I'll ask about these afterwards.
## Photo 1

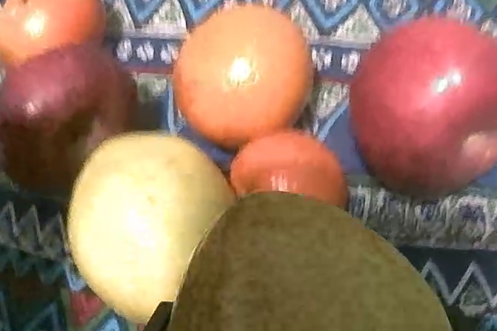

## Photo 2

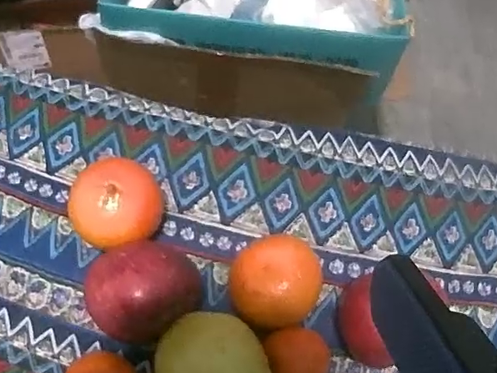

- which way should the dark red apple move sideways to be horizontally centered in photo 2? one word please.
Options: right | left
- right
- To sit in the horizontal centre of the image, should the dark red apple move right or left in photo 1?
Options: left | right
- left
